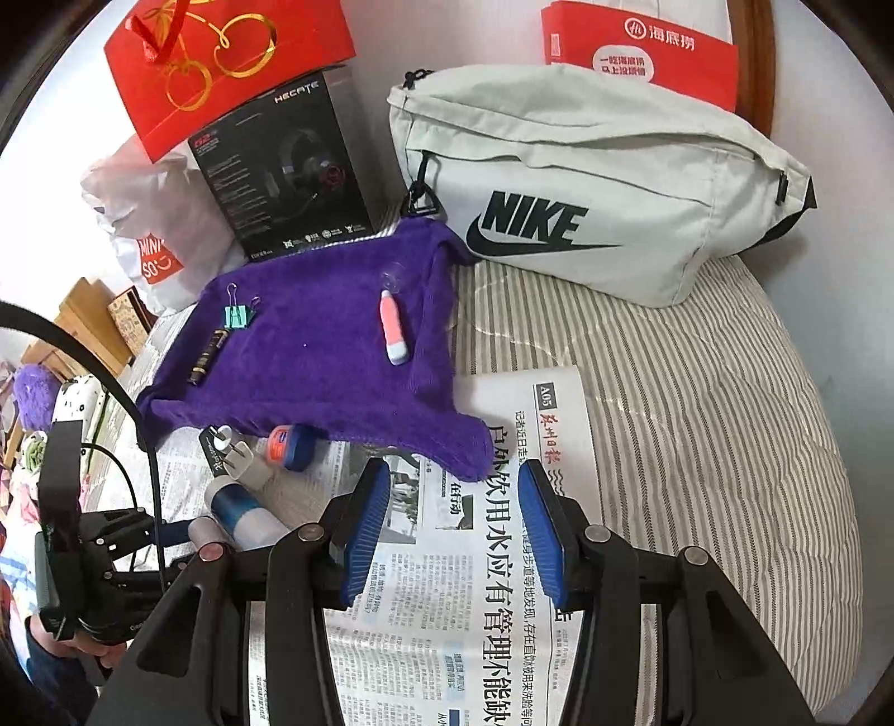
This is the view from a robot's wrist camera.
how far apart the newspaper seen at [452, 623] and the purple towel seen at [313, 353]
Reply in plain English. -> The distance of the newspaper seen at [452, 623] from the purple towel seen at [313, 353] is about 9.8 inches.
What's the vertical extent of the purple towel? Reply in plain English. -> In this pose, the height of the purple towel is 1.6 inches.
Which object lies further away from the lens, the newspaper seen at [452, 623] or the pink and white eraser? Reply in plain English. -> Of the newspaper seen at [452, 623] and the pink and white eraser, the more remote from the camera is the pink and white eraser.
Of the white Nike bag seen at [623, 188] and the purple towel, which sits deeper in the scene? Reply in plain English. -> Looking at the white Nike bag seen at [623, 188] and the purple towel, the one further back is the purple towel.
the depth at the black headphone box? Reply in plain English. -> Relative to the camera, the black headphone box sits at a depth of 12.8 inches.
